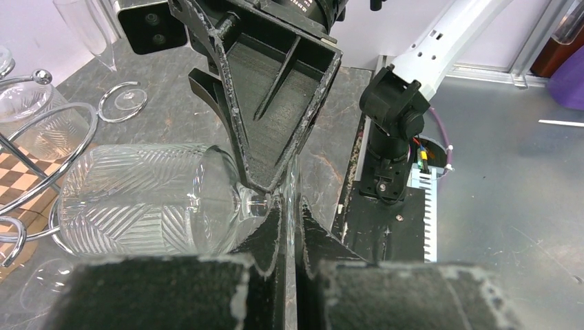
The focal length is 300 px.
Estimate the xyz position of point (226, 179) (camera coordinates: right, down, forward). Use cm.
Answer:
(-3.6, 0.7, 15.2)

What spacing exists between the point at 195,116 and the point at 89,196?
0.490 metres

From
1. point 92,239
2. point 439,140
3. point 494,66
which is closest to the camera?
point 92,239

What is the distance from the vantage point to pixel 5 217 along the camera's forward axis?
0.191 metres

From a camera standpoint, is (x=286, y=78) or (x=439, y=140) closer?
(x=286, y=78)

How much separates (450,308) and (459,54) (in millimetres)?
436

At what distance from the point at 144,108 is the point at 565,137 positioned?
0.804 metres

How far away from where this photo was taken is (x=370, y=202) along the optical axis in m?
0.458

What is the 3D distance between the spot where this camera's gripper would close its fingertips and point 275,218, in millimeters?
40

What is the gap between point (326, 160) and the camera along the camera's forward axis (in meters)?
0.517

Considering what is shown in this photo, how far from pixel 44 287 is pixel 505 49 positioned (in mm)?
913

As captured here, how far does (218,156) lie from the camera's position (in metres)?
0.154

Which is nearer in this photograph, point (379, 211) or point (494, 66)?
point (379, 211)

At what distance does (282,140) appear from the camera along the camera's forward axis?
0.150 meters

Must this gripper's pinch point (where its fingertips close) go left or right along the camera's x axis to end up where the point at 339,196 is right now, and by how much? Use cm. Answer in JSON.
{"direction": "right", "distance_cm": 6.8}

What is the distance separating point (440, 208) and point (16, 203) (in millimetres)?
473

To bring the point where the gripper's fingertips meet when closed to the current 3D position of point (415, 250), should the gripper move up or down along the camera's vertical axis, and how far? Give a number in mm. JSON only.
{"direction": "down", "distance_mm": 96}

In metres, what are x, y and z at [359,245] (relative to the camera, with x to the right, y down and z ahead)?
(0.087, 0.111, 0.415)

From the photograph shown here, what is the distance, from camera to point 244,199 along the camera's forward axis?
0.158 metres

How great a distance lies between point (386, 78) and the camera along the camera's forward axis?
0.410 m

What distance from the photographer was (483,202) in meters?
0.446

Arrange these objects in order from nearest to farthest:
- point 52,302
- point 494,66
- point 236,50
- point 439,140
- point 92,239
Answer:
point 92,239 → point 236,50 → point 52,302 → point 439,140 → point 494,66

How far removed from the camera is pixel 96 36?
1.855 ft

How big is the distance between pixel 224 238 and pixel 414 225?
1.145ft

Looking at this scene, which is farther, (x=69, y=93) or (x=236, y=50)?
(x=69, y=93)

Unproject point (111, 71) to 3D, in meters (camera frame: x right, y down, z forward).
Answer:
(-0.456, -0.234, 0.726)

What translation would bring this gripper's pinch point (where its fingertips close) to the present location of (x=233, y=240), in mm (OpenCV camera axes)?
(-31, 20, 4)
